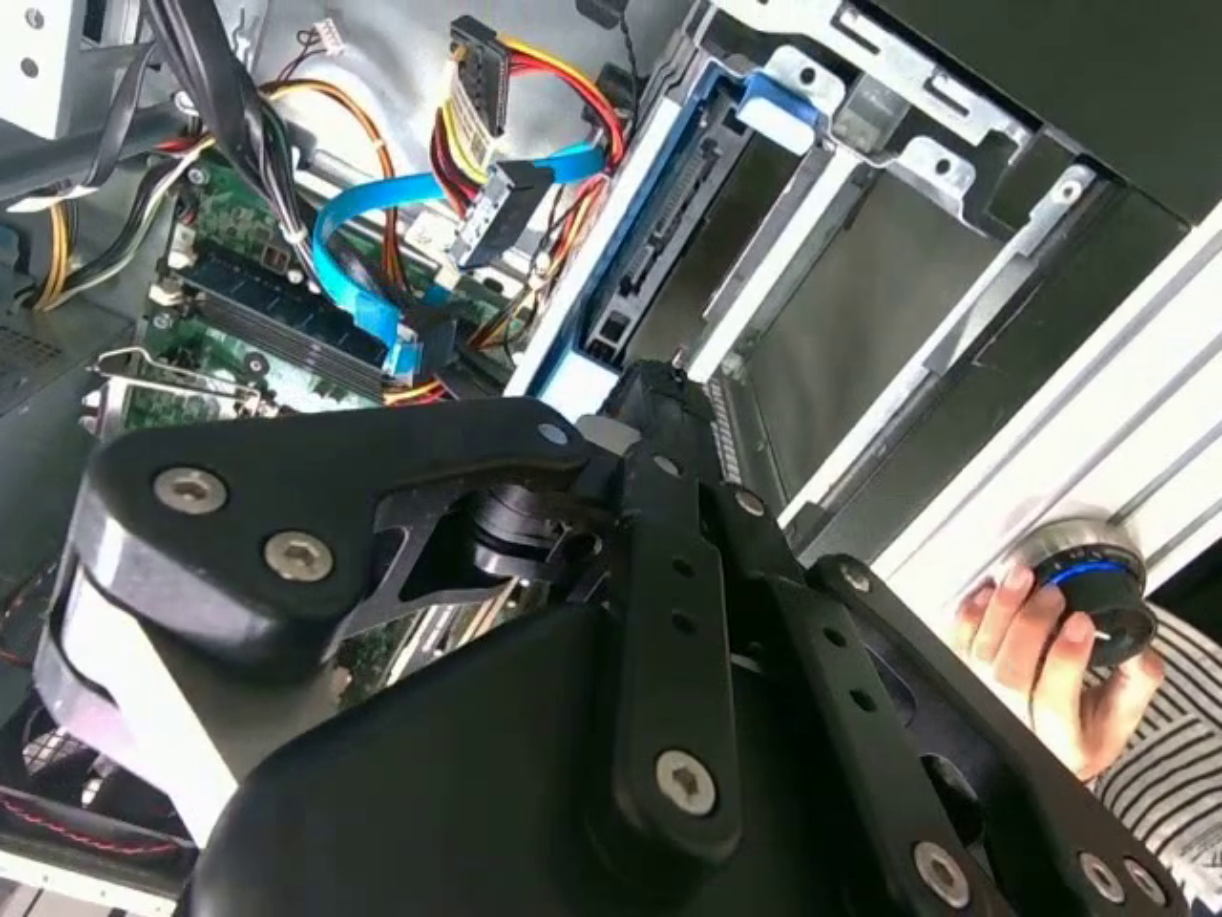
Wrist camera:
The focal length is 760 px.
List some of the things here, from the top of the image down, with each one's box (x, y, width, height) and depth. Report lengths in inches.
- black cable connector: [451, 15, 61, 123], 7.0 in
- black cable connector: [582, 63, 56, 63], 10.7 in
- blue flat cable: [313, 143, 292, 231], 6.4 in
- black cable connector: [449, 160, 105, 111], 5.6 in
- green circuit board: [126, 319, 252, 109], 13.6 in
- green circuit board: [336, 617, 78, 92], 17.3 in

